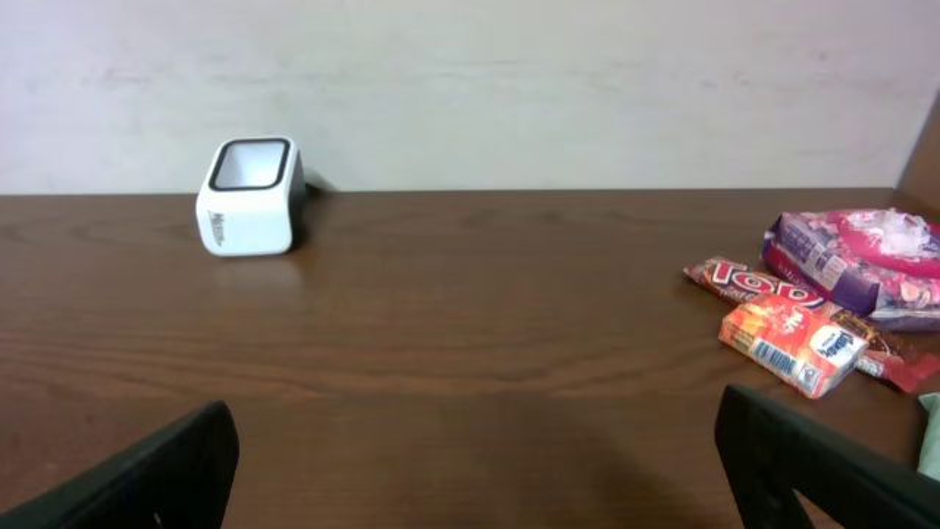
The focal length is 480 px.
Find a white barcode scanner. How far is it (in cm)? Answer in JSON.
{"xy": [251, 194], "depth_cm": 44.2}
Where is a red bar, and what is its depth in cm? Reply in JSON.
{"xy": [757, 279], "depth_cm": 39.1}
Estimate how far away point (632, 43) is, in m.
0.523
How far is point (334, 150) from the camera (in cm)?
58.5
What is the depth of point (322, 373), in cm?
34.0
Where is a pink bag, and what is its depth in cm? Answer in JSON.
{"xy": [859, 265], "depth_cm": 36.0}
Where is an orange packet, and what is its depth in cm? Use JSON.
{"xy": [792, 341], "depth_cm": 32.5}
